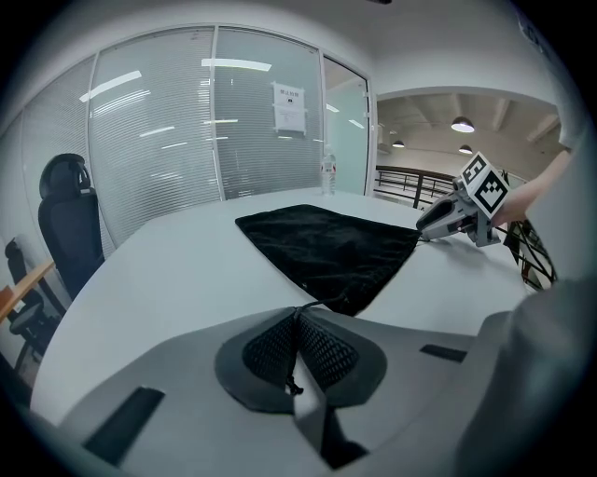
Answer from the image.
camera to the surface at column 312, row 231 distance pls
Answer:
Maybe 26 centimetres.
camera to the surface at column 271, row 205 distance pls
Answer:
Maybe 50 centimetres.
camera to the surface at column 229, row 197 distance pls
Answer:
Maybe 109 centimetres.
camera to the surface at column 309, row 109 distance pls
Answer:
Maybe 111 centimetres.
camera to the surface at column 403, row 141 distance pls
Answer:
Maybe 303 centimetres.
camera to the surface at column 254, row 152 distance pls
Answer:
Maybe 105 centimetres.
